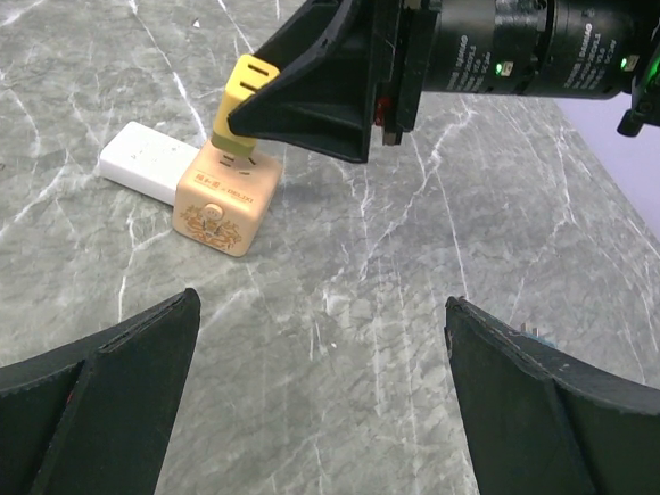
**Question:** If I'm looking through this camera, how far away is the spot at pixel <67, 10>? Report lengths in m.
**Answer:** 0.396 meters

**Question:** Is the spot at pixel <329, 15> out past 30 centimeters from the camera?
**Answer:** no

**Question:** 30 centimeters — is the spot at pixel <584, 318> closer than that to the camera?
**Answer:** no

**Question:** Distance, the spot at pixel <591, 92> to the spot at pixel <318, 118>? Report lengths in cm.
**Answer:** 14.1 centimeters

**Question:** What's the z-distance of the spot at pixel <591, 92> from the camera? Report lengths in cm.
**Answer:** 22.3 centimeters

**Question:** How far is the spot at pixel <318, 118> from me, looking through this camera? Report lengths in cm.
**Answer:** 23.8 centimeters

